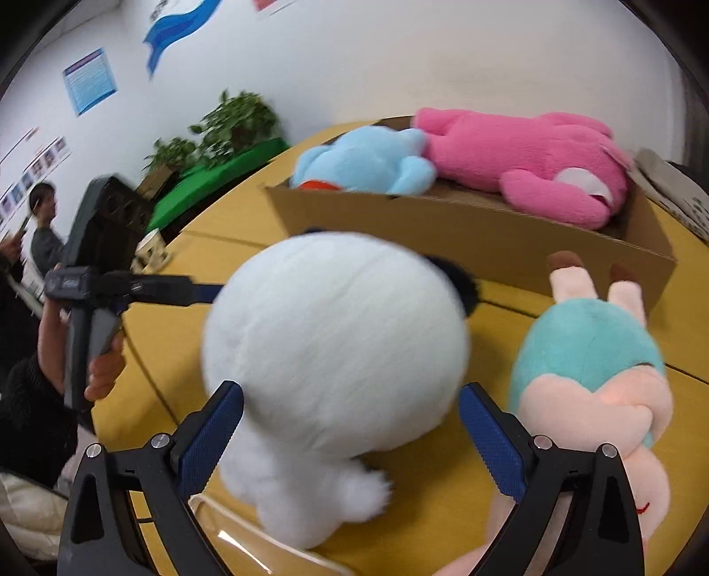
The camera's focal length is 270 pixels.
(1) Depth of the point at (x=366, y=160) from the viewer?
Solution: 9.9 inches
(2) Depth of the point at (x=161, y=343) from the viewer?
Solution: 11.9 inches
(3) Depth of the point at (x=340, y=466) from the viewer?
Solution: 4.8 inches
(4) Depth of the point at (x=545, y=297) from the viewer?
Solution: 7.9 inches
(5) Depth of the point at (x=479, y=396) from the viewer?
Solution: 3.7 inches
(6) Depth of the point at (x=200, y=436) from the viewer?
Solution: 2.8 inches
